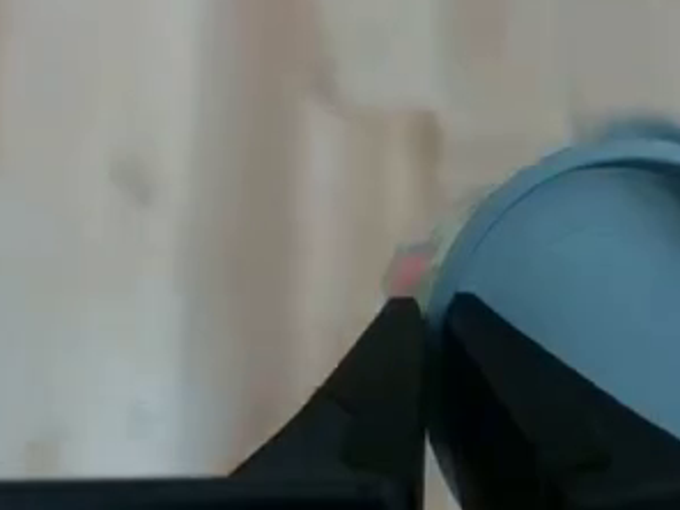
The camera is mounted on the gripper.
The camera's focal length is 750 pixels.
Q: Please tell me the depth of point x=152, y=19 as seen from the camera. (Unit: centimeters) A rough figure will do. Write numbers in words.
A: Twenty-five centimetres.
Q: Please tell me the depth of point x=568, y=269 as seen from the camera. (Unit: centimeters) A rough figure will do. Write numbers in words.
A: Eleven centimetres.
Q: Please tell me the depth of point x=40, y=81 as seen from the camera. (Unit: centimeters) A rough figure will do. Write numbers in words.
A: Twenty-four centimetres.
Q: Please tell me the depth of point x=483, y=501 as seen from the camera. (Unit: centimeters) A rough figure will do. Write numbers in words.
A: Eight centimetres.
